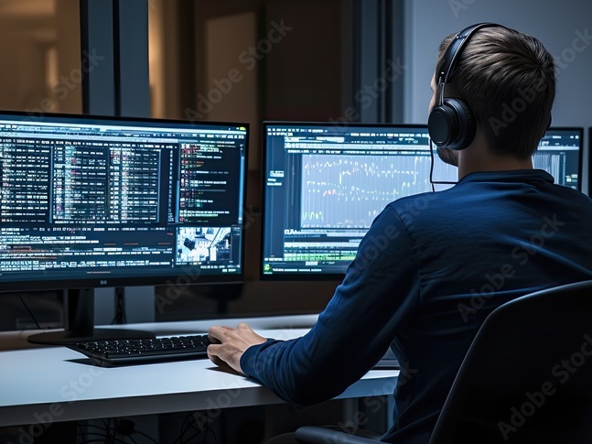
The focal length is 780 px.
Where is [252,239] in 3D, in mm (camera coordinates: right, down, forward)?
(-134, 54, 2428)

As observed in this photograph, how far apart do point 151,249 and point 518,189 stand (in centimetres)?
96

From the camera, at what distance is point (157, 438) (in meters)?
2.26

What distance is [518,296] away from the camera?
42.5 inches

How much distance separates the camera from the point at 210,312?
2362mm

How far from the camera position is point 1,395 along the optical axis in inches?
51.3

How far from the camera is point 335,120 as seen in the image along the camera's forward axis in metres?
2.54

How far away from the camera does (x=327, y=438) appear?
1.15m

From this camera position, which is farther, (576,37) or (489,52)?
(576,37)

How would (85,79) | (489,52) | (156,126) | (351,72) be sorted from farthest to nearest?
(351,72) > (85,79) > (156,126) > (489,52)

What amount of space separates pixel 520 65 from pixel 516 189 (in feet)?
0.64

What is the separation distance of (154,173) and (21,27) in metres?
0.68

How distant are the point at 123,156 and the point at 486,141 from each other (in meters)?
0.89

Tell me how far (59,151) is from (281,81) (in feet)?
3.19

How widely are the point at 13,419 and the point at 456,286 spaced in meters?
0.74

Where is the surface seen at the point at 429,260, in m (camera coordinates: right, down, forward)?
(0.19, 0.05, 1.10)

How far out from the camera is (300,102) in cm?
255

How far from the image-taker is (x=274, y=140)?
76.7 inches

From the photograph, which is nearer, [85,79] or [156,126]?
[156,126]

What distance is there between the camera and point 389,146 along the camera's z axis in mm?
1999

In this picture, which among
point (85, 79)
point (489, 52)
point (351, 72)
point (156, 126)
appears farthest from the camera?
point (351, 72)

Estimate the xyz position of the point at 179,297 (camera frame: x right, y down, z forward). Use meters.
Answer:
(-0.35, 0.23, 2.34)

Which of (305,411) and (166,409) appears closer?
(166,409)
